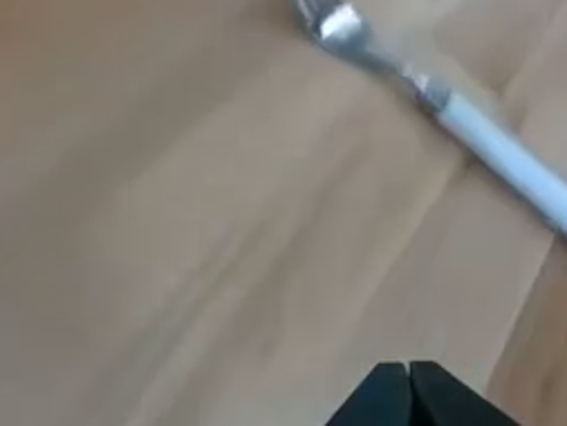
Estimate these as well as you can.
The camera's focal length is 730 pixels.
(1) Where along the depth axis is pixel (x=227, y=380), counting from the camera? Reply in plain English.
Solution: 18.3 cm, roughly.
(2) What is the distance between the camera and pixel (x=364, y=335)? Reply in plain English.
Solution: Somewhere near 20.4 cm.
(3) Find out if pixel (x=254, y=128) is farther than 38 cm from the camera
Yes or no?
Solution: No.
